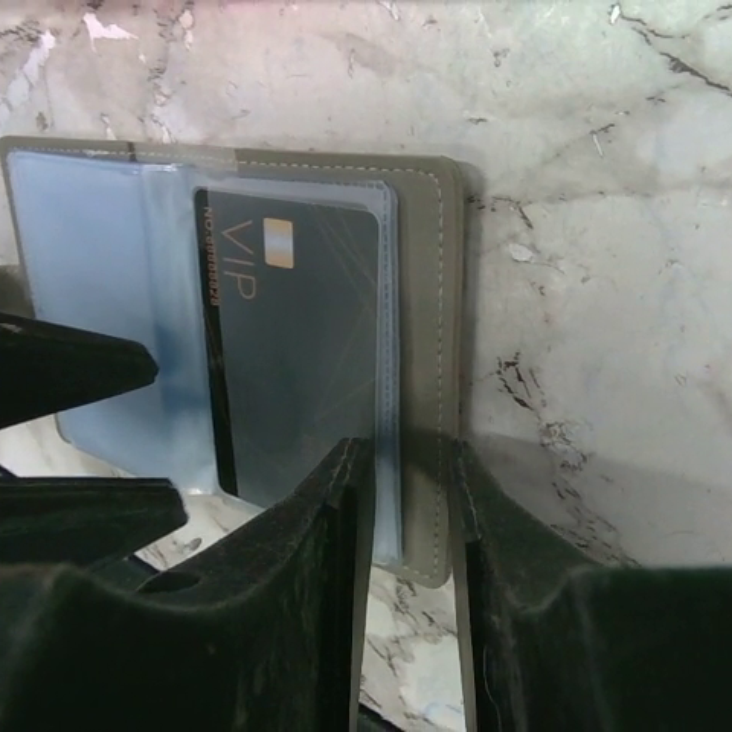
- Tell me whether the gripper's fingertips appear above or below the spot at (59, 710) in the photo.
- above
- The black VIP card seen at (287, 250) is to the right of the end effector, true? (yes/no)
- no
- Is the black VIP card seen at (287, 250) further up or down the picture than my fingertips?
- up
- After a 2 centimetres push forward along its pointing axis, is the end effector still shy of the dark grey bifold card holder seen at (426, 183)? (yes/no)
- yes
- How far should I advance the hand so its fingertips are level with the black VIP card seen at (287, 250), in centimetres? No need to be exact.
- 4 centimetres
